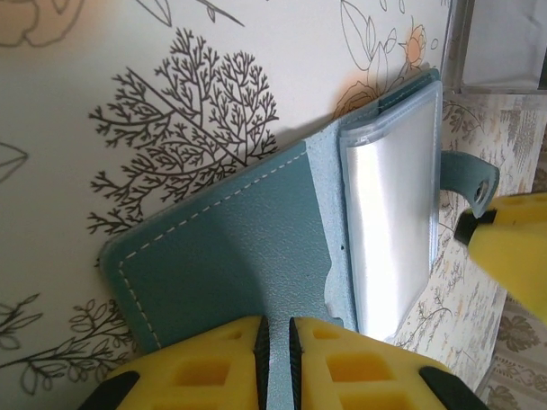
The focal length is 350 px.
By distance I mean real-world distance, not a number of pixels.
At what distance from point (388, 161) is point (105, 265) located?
0.091 m

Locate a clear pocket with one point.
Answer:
(390, 212)

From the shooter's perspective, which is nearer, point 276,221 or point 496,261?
point 276,221

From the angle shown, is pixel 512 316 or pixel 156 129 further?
pixel 512 316

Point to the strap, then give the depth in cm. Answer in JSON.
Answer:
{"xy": [467, 172], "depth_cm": 17.2}

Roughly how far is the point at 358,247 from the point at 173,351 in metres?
0.076

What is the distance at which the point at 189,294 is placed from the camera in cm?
7.7

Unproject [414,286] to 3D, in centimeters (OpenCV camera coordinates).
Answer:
(6.9, 4.0, 17.1)

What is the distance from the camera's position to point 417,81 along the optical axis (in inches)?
5.68

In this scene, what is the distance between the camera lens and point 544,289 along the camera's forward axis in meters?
0.125

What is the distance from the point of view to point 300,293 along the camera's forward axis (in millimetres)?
108

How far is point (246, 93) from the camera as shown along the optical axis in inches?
3.24

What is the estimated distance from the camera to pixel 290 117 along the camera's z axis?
9.5 cm

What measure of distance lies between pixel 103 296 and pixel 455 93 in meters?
0.182

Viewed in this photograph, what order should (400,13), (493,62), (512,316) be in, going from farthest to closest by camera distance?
(512,316) → (493,62) → (400,13)

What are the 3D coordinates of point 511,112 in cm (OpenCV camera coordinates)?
(22.5, -8.7, 32.9)

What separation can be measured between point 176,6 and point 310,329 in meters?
0.072

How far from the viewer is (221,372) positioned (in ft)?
0.227

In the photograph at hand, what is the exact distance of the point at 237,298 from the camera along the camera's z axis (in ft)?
0.288
